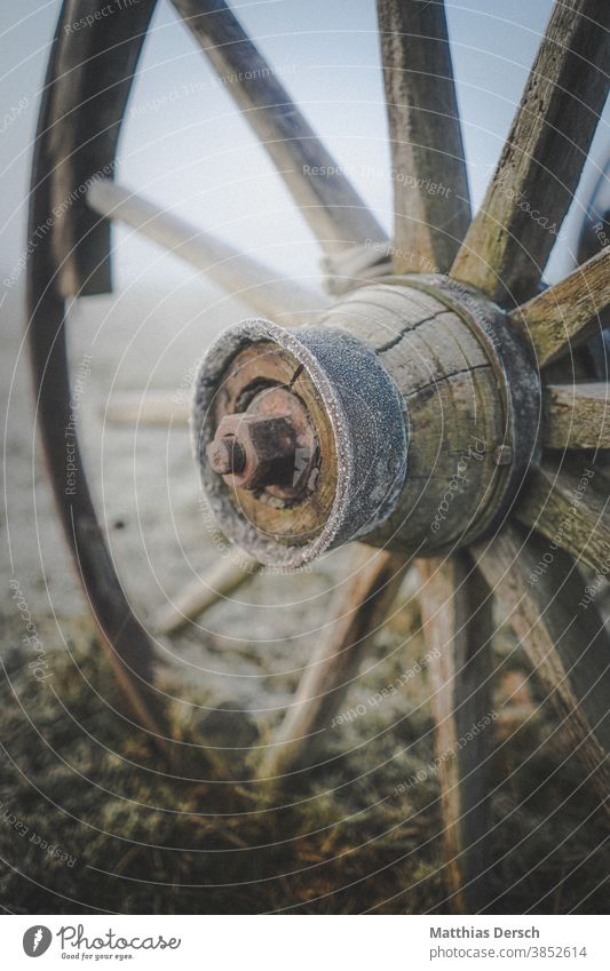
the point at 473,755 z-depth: 554 millimeters
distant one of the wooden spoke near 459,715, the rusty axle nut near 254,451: the wooden spoke
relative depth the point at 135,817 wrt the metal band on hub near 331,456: 247 millimeters
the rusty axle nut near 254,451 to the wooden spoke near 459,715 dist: 251 millimeters
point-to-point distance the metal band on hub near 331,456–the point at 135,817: 416 millimeters
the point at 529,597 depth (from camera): 494 millimeters
